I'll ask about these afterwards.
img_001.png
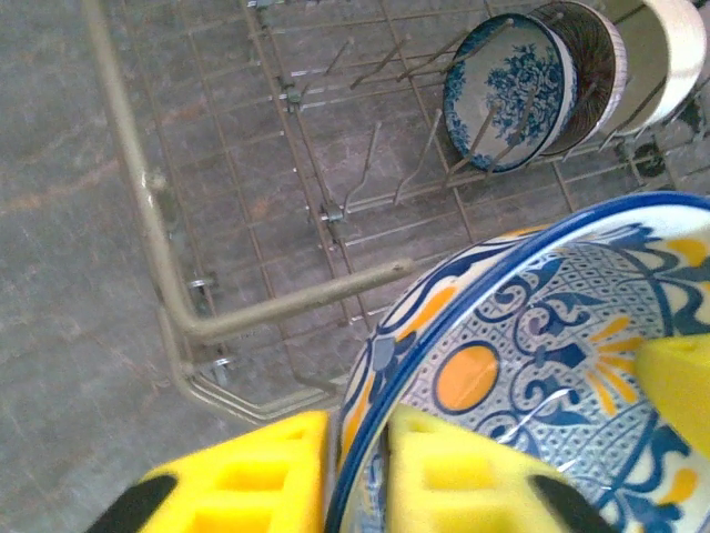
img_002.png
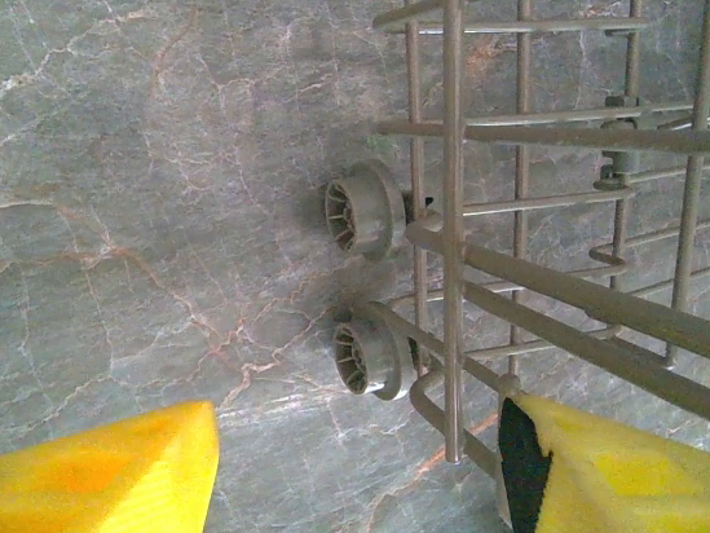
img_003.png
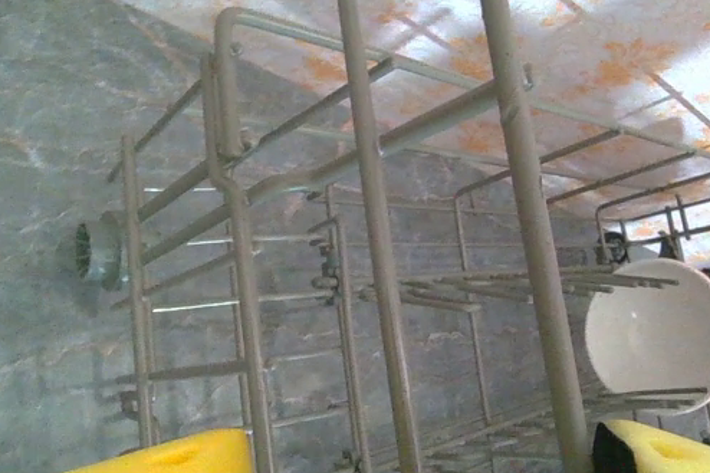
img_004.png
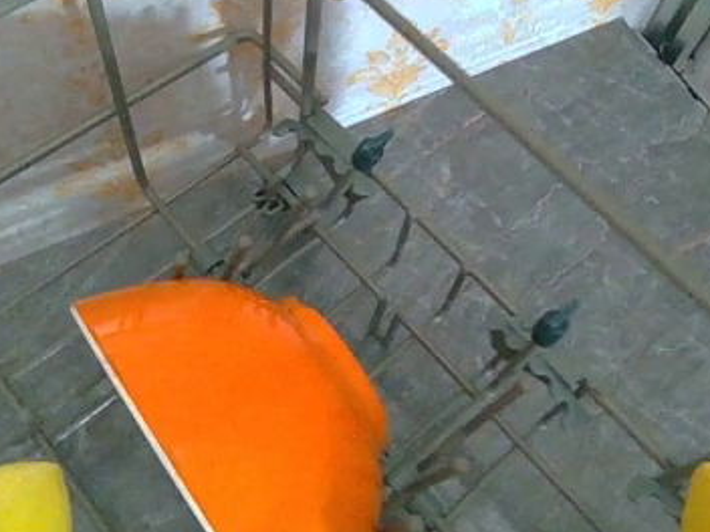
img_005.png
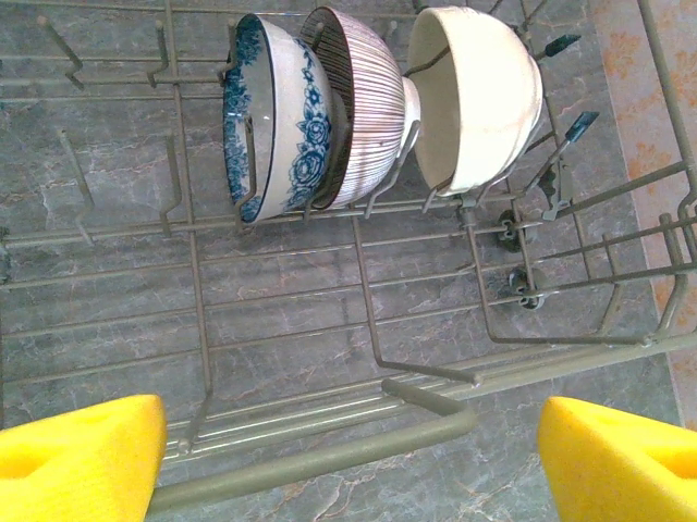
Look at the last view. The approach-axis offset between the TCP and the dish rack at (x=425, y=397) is 0.037 m.
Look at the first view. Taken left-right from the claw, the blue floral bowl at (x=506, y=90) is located 0.127 m right.
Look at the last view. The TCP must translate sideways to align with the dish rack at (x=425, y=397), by 0.023 m right.
